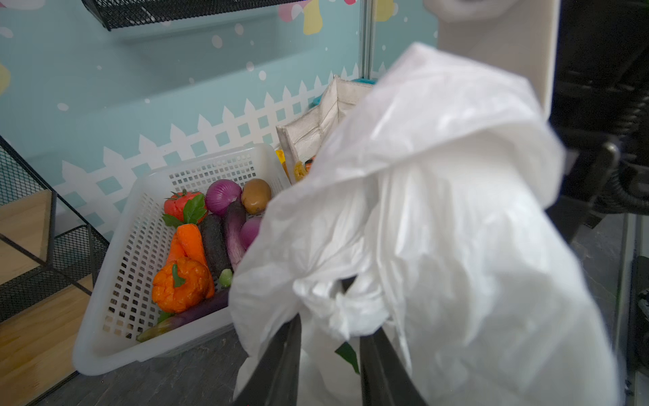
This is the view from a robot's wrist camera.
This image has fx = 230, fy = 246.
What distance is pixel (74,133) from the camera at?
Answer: ~396 mm
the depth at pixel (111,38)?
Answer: ~382 mm
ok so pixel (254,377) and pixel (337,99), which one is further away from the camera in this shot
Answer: pixel (337,99)
